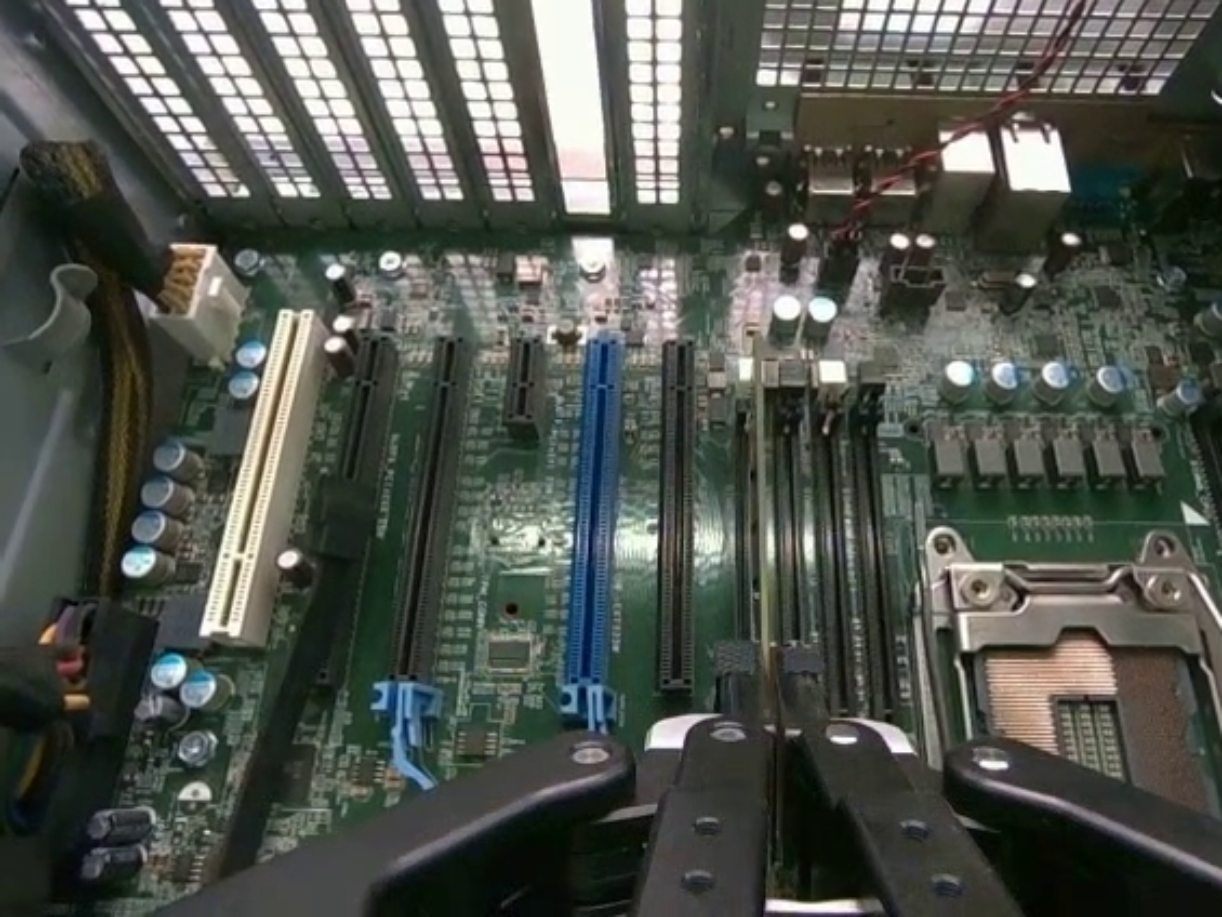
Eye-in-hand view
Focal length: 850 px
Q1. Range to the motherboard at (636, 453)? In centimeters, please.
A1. 22.6 cm

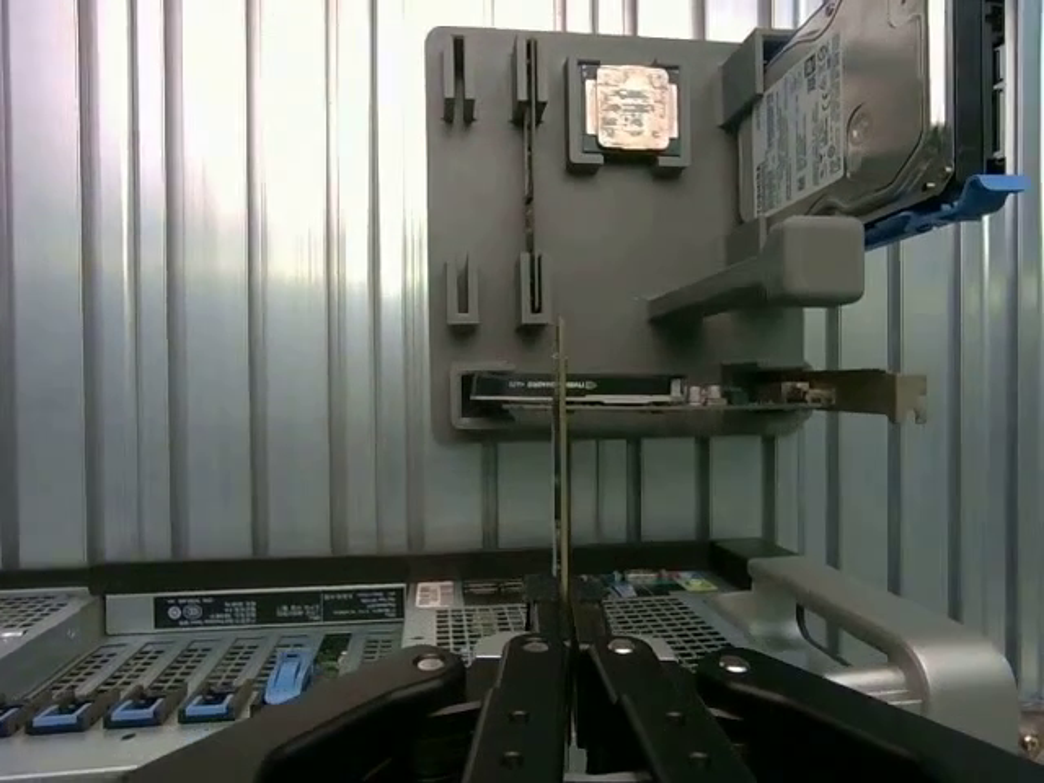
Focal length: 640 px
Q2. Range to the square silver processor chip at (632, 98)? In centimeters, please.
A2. 33.0 cm

